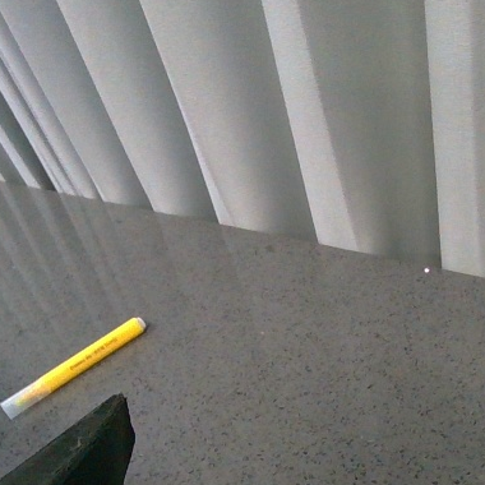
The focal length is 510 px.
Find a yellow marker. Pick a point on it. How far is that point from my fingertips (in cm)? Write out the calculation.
Where the fingertips would meet: pixel (329, 411), depth ≈ 10.0 cm
Yellow marker: pixel (74, 365), depth ≈ 44.8 cm
Forward = object depth − fingertip depth = 44.8 − 10.0 = 34.8 cm
Right of the fingertips ≈ -19.8 cm
Down from the fingertips ≈ 3.8 cm
Straight-line distance = √(forward² + right² + down²) = √(34.8² + (-19.8)² + 3.8²) = 40.2 cm
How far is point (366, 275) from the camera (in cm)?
48.4
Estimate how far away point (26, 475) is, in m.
0.073
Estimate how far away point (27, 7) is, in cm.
64.2
